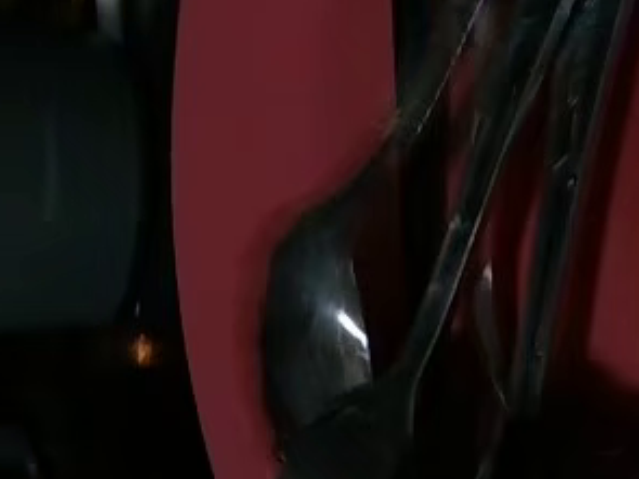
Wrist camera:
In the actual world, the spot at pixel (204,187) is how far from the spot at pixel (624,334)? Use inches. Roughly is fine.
5
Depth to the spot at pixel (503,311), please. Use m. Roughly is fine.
0.11
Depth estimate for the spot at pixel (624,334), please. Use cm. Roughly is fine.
10
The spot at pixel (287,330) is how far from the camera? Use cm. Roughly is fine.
14
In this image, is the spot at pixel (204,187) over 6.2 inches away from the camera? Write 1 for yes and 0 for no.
1
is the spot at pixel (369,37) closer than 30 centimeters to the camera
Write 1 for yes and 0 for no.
1
